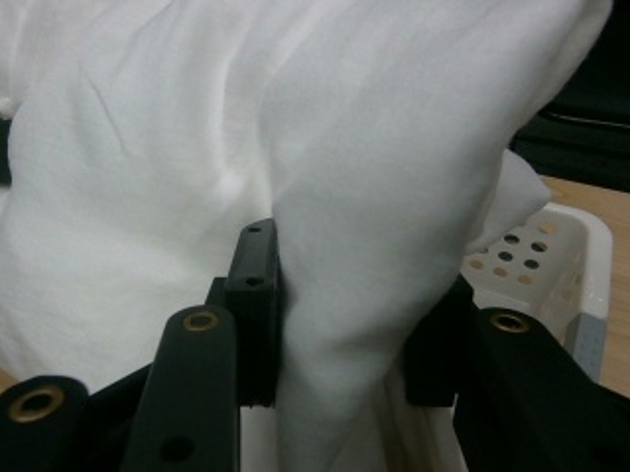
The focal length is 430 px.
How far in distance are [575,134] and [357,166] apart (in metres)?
1.284

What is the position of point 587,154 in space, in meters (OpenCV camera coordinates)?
(0.674, -0.203, 1.101)

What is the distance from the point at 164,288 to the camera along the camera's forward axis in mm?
103

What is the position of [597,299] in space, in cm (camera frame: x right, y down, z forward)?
(12.9, 2.9, 20.4)

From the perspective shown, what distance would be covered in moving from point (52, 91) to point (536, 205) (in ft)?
0.459

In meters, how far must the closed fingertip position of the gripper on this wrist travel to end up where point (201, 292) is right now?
0.031

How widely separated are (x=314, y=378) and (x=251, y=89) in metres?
0.069

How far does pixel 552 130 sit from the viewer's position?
1.165m

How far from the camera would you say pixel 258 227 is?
95 mm

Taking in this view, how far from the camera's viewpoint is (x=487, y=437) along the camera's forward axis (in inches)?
2.68

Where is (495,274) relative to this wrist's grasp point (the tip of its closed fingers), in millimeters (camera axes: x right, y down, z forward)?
(119, 19, 183)

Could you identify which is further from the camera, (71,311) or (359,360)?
(71,311)

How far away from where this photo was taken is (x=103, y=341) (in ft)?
0.318

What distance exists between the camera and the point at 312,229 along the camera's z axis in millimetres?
79

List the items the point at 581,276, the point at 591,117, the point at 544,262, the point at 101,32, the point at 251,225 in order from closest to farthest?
the point at 251,225 → the point at 101,32 → the point at 581,276 → the point at 544,262 → the point at 591,117

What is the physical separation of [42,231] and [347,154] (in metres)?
0.093

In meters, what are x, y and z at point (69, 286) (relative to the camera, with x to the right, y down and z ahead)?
(-0.063, 0.013, 0.106)

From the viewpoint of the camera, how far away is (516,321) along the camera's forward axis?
2.93 inches

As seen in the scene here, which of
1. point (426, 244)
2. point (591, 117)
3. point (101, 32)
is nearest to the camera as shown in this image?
point (426, 244)

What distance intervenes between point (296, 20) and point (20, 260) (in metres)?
0.096

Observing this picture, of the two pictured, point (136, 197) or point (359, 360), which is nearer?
point (359, 360)

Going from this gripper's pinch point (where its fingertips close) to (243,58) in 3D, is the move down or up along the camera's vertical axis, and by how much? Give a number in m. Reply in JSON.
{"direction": "up", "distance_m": 0.051}

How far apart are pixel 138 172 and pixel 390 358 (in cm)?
7.9

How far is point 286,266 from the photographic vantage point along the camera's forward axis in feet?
0.280

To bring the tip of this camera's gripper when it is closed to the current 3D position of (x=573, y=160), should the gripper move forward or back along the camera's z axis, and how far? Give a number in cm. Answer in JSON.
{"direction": "forward", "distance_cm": 98.3}

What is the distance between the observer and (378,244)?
0.069m
